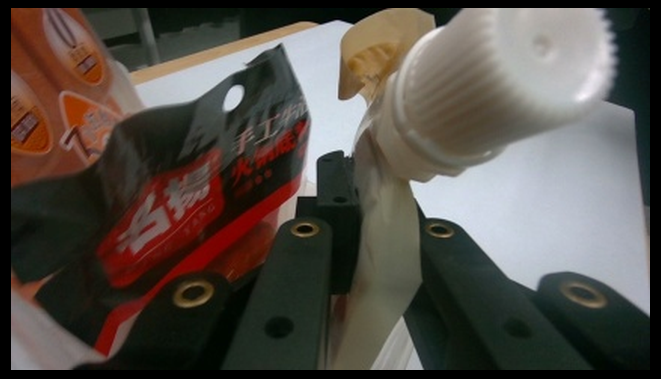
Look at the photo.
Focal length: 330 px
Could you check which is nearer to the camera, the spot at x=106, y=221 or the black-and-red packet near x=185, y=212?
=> the spot at x=106, y=221
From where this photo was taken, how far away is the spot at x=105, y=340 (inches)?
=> about 3.6 inches
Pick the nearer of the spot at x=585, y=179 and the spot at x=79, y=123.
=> the spot at x=79, y=123
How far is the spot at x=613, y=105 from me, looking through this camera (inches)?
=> about 18.7 inches
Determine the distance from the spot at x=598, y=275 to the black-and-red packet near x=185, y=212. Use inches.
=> about 11.1 inches
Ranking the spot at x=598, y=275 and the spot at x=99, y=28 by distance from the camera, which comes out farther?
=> the spot at x=99, y=28
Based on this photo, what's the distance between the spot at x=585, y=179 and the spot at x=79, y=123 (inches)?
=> about 16.1 inches
